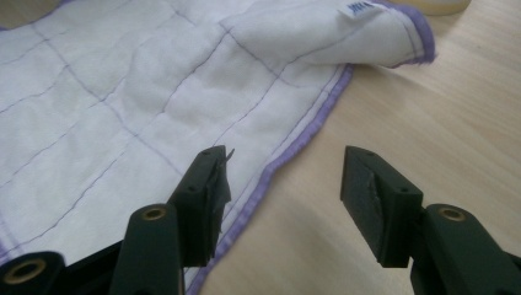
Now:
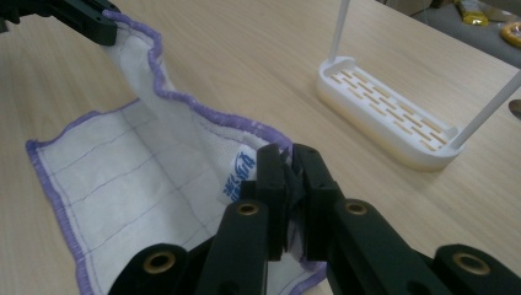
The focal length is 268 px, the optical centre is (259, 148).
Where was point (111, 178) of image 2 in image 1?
[61, 81]
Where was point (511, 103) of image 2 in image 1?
out of view
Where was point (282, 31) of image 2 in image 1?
out of view
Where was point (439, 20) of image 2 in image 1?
out of view
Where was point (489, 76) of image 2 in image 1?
out of view
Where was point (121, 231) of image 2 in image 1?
[84, 132]
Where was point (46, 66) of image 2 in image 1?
out of view
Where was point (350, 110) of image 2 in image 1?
out of view
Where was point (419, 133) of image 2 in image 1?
out of view
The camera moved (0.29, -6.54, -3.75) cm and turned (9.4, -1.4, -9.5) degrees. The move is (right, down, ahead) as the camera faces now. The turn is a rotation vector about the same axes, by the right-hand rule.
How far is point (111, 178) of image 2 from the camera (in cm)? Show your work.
Same point in image 1: (61, 81)
Lens distortion: small
Without the rotation = (61, 81) rotated by (-9.4, 1.4, 9.5) degrees = (87, 98)
Disparity in y = 98 - 178 = -80 px
Pixels from centre = 98 - 148 = -50 px
Depth = (focal length * move down - pixels from centre * move ahead) / disparity = (268 * (-6.54) - (-50) * (-3.75)) / (-80) = (-1752.72 - 187.5) / (-80) = -1940.22 / (-80) = 24.3 cm
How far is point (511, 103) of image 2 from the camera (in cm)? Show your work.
Same point in image 1: out of view, so can't triangulate
Depth ≈ 31.9 cm
